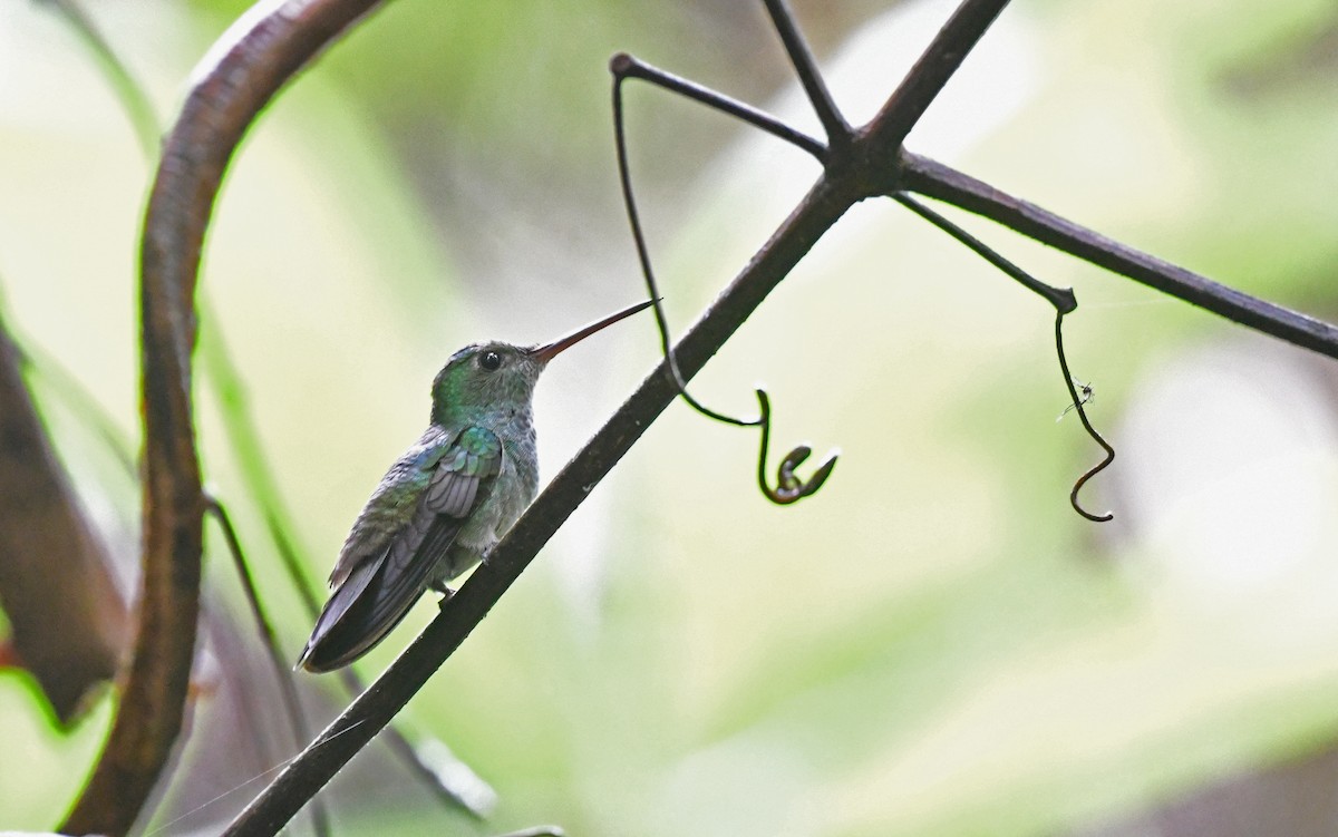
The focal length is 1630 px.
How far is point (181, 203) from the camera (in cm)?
25.9
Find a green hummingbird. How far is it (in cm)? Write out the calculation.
Position in the image: (442, 496)
Opposite edges: (319, 670), (648, 301)
Size in pixels = sqrt((648 - 319)**2 + (670 - 301)**2) = 494 px
Physical size ~ 8.1 cm
Distance = focal length * physical size / size in pixels = 1630 * 8.1 / 494 = 26.7 cm
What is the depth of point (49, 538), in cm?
35.7
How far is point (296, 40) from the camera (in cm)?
26.3
